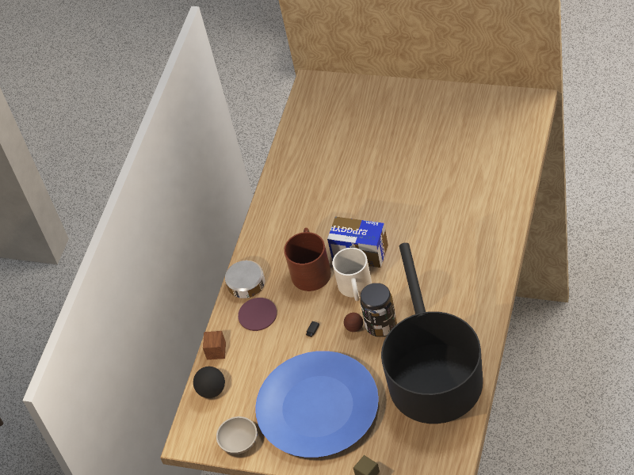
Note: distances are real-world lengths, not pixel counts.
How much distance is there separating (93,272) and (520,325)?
1.432 m

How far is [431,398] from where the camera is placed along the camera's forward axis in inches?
114.95

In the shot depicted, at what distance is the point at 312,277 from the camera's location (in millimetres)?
3216

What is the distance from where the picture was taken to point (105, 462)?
3370 millimetres

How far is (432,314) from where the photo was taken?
303.4 cm

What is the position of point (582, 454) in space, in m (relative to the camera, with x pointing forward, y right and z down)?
(3.879, 0.694, 0.566)

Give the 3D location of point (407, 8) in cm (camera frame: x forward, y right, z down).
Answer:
(342.0, 20.9, -52.8)

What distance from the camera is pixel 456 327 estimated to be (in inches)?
119.72

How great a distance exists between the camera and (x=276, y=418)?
10.018 ft

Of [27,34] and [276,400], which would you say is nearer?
[276,400]

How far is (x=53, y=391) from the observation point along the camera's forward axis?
3063 mm

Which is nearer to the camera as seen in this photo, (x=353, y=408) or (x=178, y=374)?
(x=353, y=408)

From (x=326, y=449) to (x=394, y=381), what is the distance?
0.200m

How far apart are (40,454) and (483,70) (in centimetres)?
164.9

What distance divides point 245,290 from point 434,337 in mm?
437

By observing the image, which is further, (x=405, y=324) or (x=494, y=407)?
(x=494, y=407)

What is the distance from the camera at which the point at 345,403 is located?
3.056 meters
